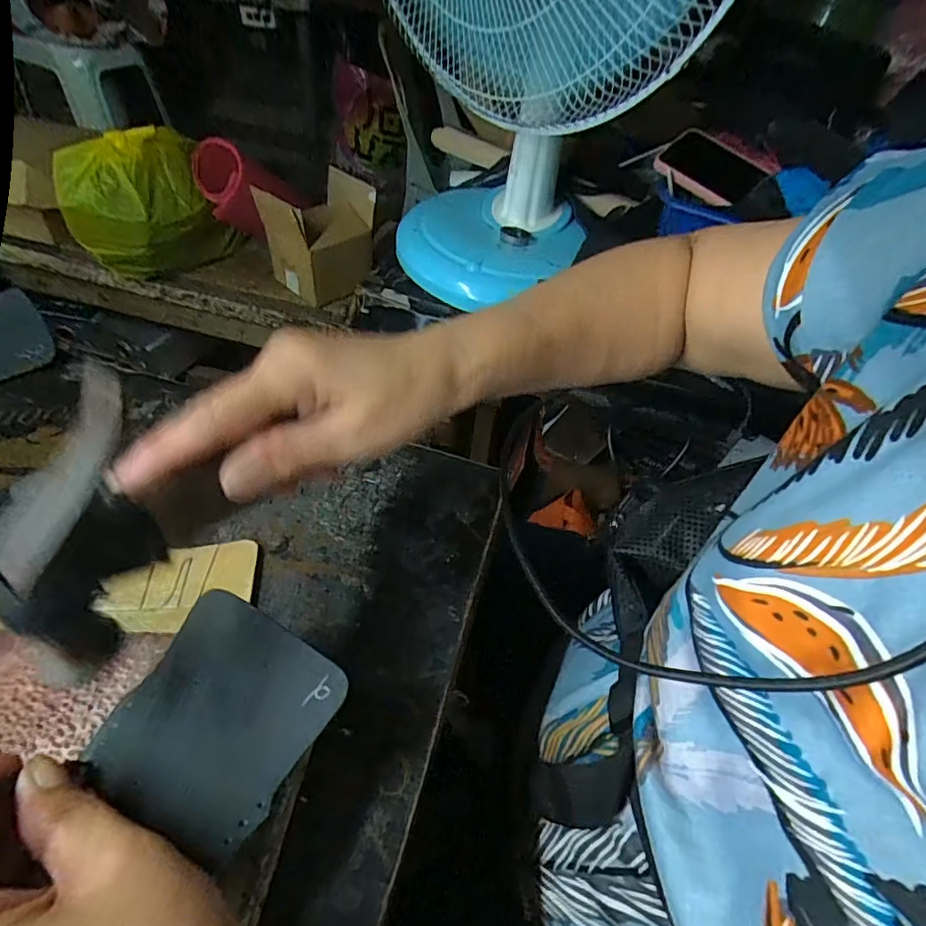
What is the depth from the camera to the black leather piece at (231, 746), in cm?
22.2
